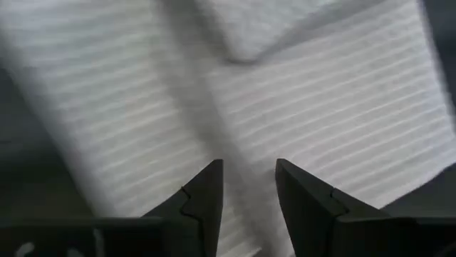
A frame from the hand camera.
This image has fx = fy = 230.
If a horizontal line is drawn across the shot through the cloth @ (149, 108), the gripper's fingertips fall below it.
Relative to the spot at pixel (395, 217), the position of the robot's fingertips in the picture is higher.
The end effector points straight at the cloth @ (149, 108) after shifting 5.2cm to the left and 2.6cm up.
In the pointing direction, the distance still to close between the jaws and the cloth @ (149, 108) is 2.0cm.
